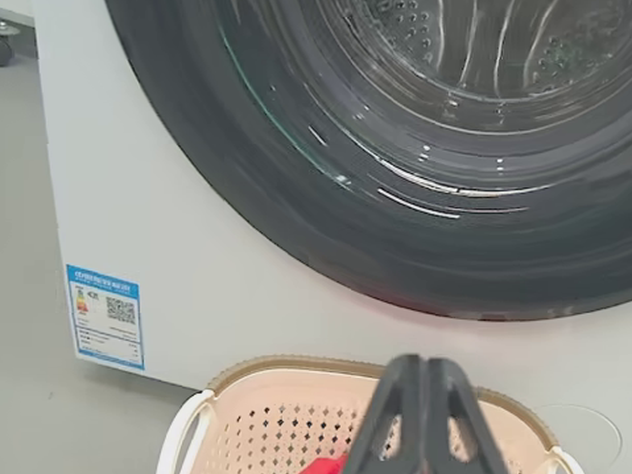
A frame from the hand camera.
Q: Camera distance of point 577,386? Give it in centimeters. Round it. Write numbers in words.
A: Fifty centimetres
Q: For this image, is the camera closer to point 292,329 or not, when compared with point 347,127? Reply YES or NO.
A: NO
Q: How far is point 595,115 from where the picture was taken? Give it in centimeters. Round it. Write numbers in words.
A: Forty-two centimetres
